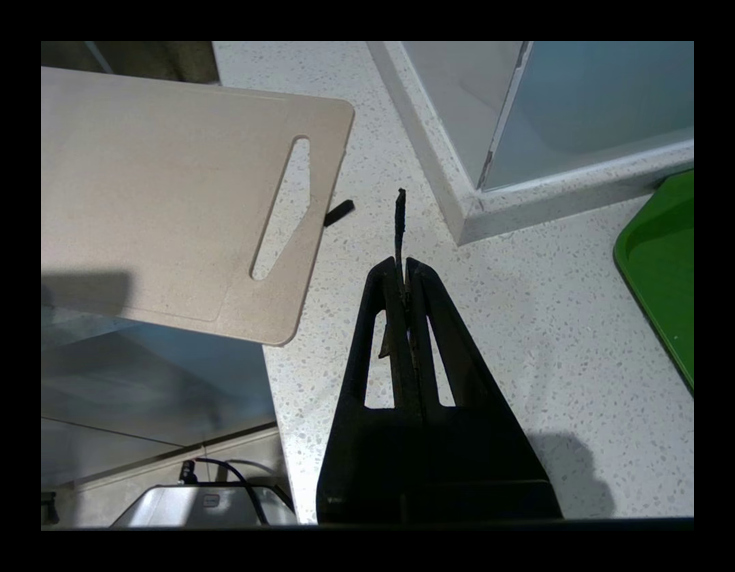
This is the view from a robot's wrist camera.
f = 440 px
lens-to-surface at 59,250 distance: 35.5 centimetres
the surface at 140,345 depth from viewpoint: 42.3 centimetres
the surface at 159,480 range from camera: 111.5 centimetres
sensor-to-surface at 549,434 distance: 29.9 centimetres
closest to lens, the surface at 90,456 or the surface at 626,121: the surface at 626,121
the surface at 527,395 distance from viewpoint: 30.9 centimetres
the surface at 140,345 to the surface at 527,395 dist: 35.7 centimetres
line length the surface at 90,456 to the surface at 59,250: 68.1 centimetres
